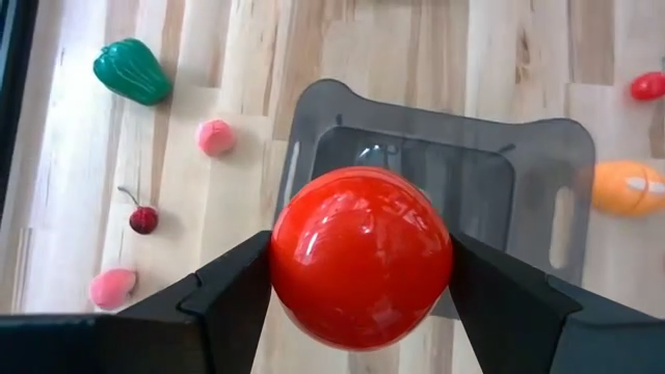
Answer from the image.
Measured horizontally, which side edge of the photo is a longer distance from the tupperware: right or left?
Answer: left
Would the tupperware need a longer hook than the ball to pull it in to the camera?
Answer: yes
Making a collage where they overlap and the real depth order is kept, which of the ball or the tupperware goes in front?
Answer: the ball
